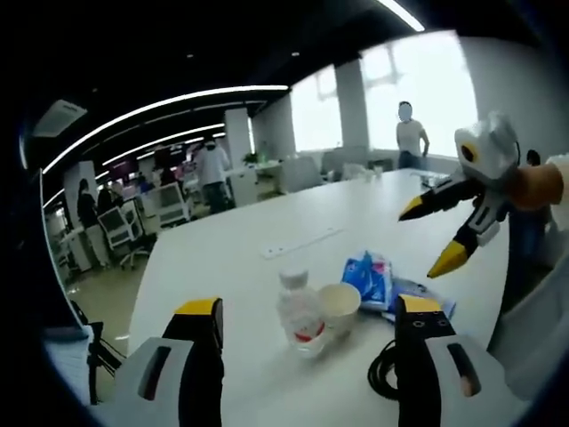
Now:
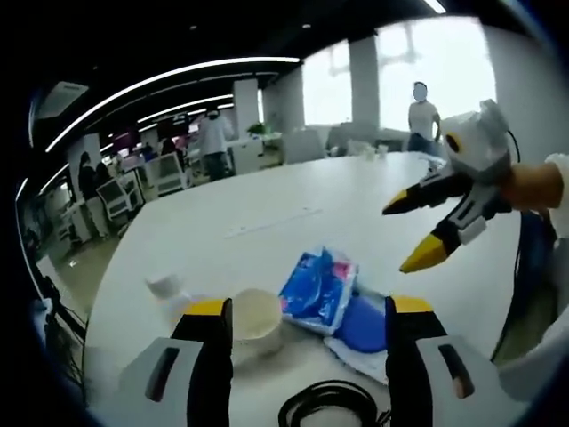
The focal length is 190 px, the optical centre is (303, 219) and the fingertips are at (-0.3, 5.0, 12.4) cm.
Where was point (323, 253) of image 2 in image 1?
[365, 255]
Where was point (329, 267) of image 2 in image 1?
[371, 266]
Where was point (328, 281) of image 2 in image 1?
[373, 275]
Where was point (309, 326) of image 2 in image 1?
[369, 306]
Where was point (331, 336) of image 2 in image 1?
[386, 311]
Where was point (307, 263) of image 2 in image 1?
[352, 267]
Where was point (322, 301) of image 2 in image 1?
[373, 289]
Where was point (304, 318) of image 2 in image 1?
[366, 300]
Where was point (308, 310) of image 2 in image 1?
[366, 296]
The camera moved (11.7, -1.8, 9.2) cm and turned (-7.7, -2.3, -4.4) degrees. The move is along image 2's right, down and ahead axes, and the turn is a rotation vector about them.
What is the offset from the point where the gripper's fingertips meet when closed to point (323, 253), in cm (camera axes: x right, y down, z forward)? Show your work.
Same point in image 1: (365, 255)
Lens distortion: too large to triangulate
Estimated depth ≈ 29.6 cm
Right of the camera = (x − centre x) × depth ÷ focal length = (323 − 303) × 29.6 ÷ 190 = 3.1 cm
Down from the camera = (y − centre y) × depth ÷ focal length = (253 − 219) × 29.6 ÷ 190 = 5.3 cm
Offset = (right, down, depth) − fingertips = (3.1, 5.3, 29.6) − (-0.3, 5.0, 12.4) = (3.4, 0.3, 17.2) cm
Between the fingers? no
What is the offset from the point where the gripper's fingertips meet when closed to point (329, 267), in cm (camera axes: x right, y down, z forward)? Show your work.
Same point in image 1: (371, 266)
Lens distortion: too large to triangulate
Estimated depth ≈ 30.5 cm
Right of the camera ≈ 4.3 cm
Down from the camera ≈ 7.9 cm
Offset = (right, down, depth) − fingertips = (4.3, 7.9, 30.5) − (-0.3, 5.0, 12.4) = (4.6, 2.9, 18.1) cm
Between the fingers? no
